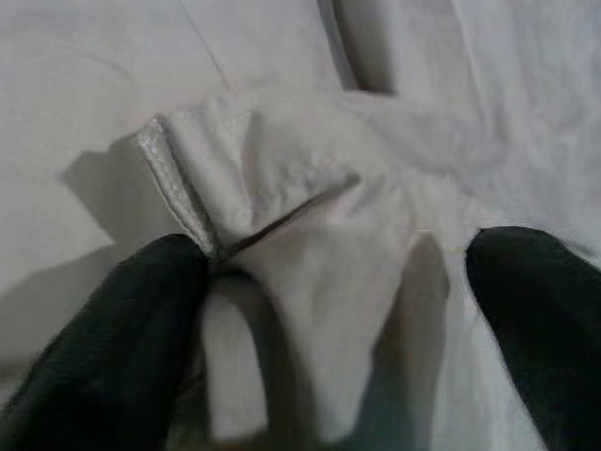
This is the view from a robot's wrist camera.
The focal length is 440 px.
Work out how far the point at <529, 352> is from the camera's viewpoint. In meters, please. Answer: 0.077m
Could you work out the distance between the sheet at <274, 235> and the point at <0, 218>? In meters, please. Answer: 0.054m
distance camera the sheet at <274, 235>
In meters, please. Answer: 0.096m
